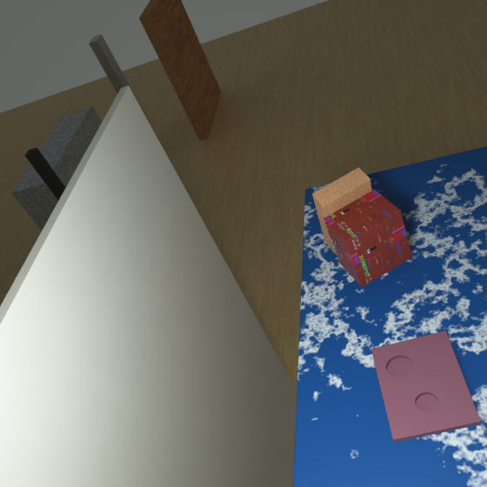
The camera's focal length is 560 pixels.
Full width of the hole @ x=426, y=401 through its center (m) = 0.03
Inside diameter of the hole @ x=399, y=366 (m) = 0.04
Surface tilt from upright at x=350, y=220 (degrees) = 90
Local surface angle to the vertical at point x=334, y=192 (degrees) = 76
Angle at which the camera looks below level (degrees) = 37
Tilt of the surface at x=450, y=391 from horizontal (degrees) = 0
